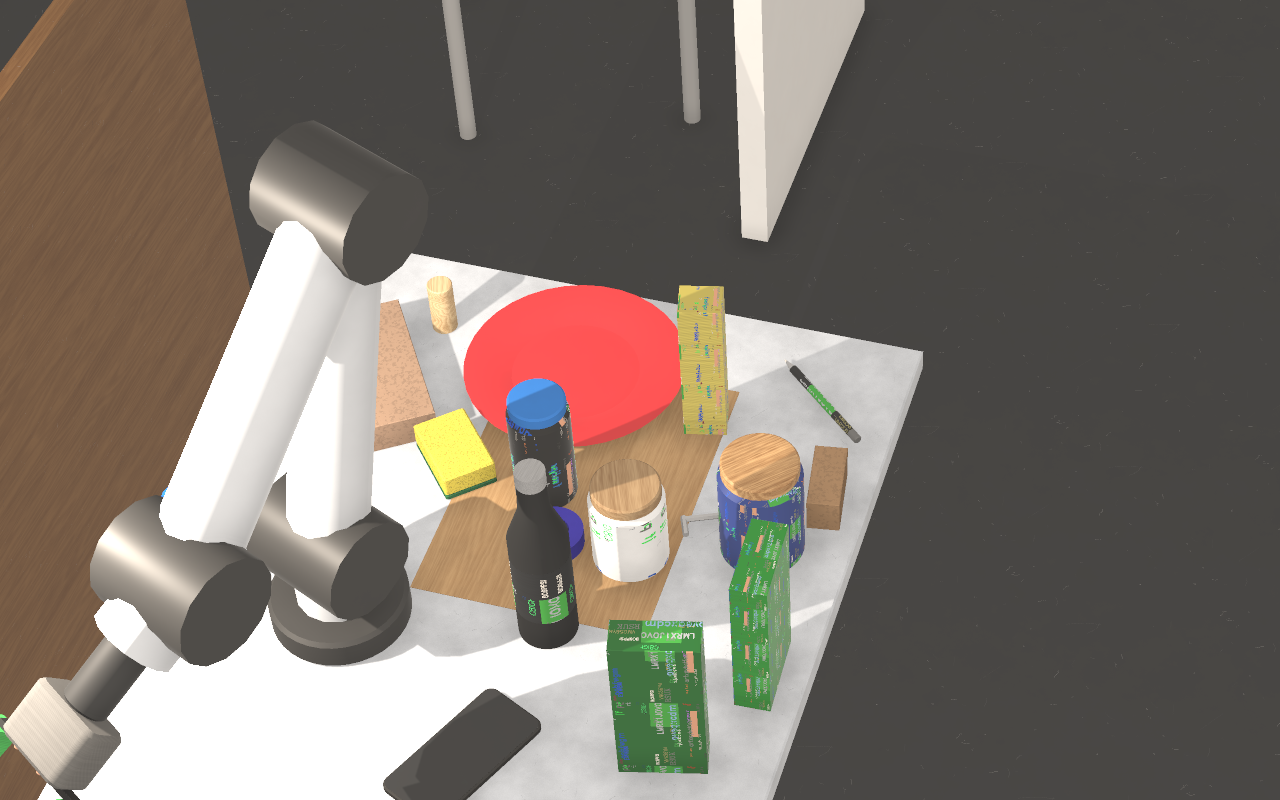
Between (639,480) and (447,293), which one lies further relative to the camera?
(447,293)

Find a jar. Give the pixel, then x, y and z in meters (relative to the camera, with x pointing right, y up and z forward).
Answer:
[760,492], at (0.116, -0.089, 2.598)

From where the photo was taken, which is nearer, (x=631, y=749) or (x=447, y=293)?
(x=631, y=749)

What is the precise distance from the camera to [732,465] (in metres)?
2.621

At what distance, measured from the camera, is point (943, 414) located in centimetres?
405.5

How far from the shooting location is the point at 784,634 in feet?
8.484

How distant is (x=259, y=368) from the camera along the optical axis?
91.47 inches

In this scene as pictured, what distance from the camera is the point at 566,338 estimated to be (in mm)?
2929

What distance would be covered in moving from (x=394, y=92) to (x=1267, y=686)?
1846mm

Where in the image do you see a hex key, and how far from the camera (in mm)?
(695, 518), 2742 mm

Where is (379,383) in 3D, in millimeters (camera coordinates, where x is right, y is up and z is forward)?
(-276, 18, 2852)

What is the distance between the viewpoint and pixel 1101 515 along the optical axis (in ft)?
12.807

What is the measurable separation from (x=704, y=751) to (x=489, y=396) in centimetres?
53.6

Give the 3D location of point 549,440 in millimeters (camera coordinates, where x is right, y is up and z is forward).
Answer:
(-90, -40, 2683)

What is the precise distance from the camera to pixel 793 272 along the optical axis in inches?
168.55

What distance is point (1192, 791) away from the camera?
3570 mm

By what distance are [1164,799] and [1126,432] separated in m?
0.658

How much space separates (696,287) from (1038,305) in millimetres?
1587

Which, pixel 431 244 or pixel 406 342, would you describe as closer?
pixel 406 342
